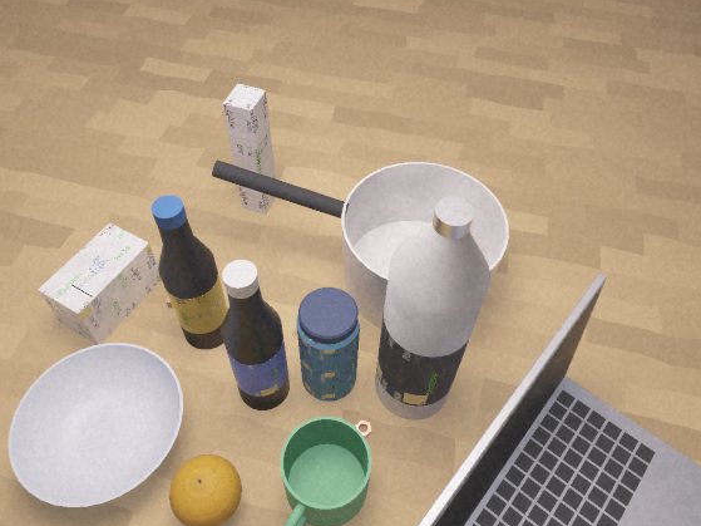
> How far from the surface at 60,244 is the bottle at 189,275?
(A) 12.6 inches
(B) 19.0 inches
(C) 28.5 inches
A
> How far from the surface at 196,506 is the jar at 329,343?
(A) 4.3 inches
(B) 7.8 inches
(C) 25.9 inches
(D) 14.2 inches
B
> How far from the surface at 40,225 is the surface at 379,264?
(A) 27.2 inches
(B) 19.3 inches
B
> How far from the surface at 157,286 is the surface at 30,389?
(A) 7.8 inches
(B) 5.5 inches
A
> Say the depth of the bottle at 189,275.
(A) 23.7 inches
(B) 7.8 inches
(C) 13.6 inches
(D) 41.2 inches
A
